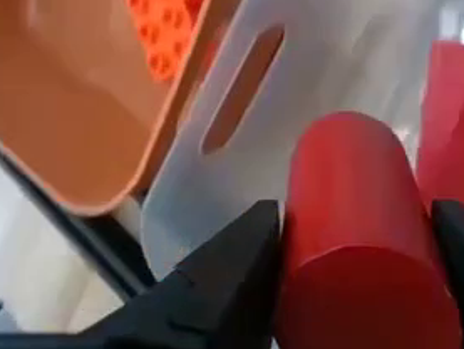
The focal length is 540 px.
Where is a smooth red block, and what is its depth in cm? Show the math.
Position in the image: (367, 319)
Opposite edges: (285, 256), (438, 256)
Size in pixels = 438 - 285 = 153 px
Actual size: about 2.4 cm
Distance = focal length * actual size / size in pixels = 540 * 2.4 / 153 = 8.5 cm
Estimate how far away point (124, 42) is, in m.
0.304
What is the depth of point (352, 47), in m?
0.244
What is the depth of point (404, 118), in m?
0.236
